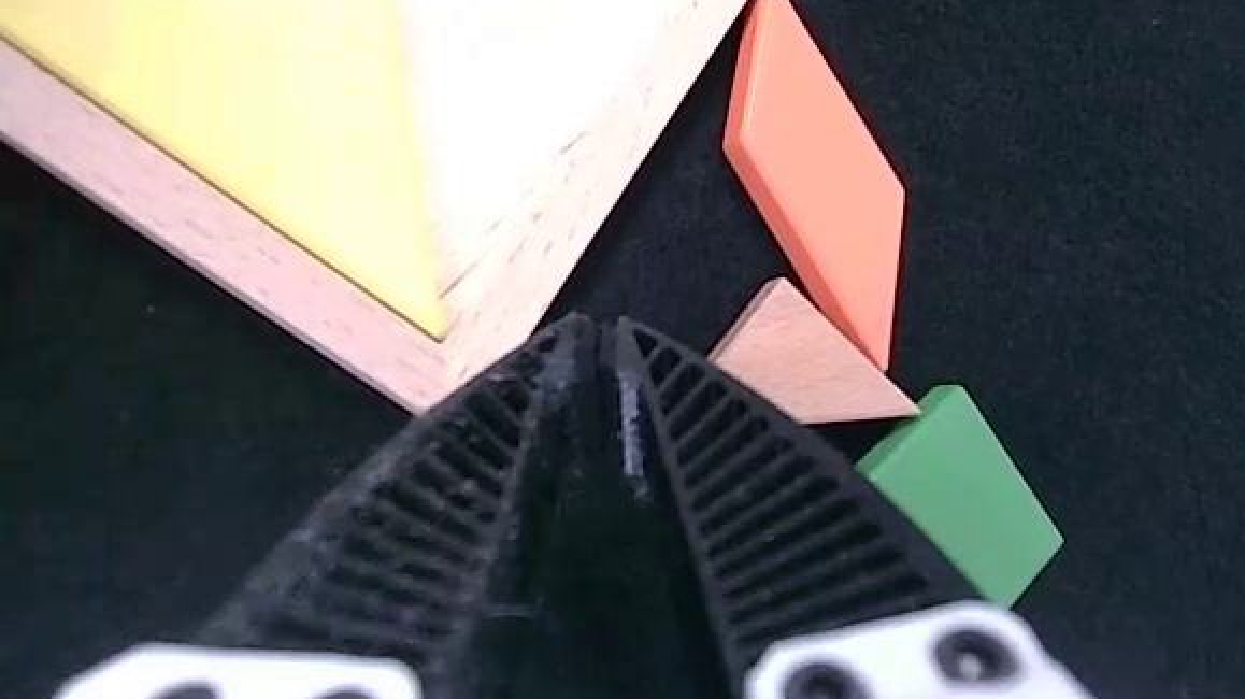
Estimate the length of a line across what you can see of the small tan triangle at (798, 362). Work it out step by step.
Real size ≈ 2.8 cm
Edges: (742, 314), (866, 420)
Size in the image = sqrt((866 - 742)^2 + (420 - 314)^2) = 163 px
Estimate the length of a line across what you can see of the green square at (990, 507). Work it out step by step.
Real size ≈ 3.6 cm
Edges: (904, 421), (1047, 564)
Size in the image = sqrt((1047 - 904)^2 + (564 - 421)^2) = 202 px
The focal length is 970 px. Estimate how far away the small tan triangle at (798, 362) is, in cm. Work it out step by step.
Depth = focal length * real size / size in the image = 970 * 2.8 / 163 = 16.7 cm
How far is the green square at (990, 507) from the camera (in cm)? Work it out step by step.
Depth = focal length * real size / size in the image = 970 * 3.6 / 202 = 17.3 cm
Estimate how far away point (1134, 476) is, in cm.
19.7
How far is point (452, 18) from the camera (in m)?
0.17
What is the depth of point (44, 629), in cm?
12.8
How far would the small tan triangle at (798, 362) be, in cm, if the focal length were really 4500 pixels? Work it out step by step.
Depth = focal length * real size / size in the image = 4500 * 2.8 / 163 = 77.3 cm
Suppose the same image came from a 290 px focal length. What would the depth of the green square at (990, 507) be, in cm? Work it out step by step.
Depth = focal length * real size / size in the image = 290 * 3.6 / 202 = 5.2 cm
